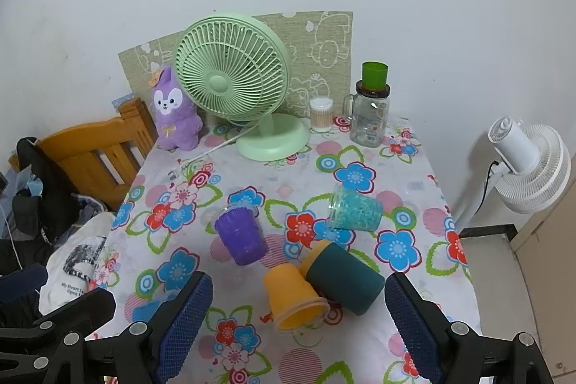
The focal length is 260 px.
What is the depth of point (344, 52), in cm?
52.0
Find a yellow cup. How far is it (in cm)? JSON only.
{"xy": [294, 299], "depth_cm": 29.6}
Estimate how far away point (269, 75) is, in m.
0.365
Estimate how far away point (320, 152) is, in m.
0.562
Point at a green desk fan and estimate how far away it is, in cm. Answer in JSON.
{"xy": [233, 76], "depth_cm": 36.0}
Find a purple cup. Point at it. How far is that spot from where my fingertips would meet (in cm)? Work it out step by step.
Where the fingertips would meet: at (300, 278), depth ≈ 12.9 cm
Purple cup: at (241, 232), depth ≈ 37.7 cm
Ahead = object depth - fingertip depth = 37.7 - 12.9 = 24.8 cm
Right of the fingertips ≈ -8.6 cm
Down from the fingertips ≈ 0.1 cm
Total distance = √(ahead² + right² + down²) = √(24.8² + (-8.6)² + 0.1²) = 26.2 cm
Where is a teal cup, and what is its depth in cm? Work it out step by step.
Location: (355, 208)
Edge pixels: (353, 230), (358, 192)
Apparent span = √((358 - 353)² + (230 - 192)²) = 38 px
Physical span ≈ 6.0 cm
Depth = focal length × physical span / apparent span = 260 × 6.0 / 38 = 41.1 cm
